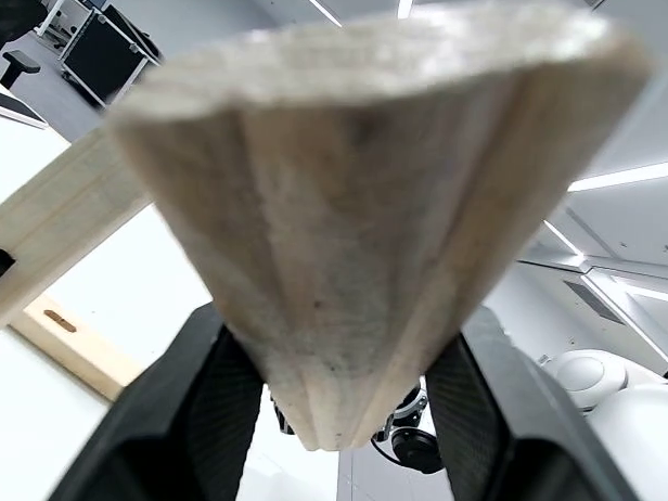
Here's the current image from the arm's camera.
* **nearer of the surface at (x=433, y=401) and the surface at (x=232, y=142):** surface at (x=232, y=142)
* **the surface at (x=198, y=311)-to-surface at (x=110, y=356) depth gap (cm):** 24
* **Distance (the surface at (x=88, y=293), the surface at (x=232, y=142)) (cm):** 43
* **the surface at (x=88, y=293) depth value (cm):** 37
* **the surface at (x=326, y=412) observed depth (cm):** 8
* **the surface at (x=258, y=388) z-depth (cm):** 8
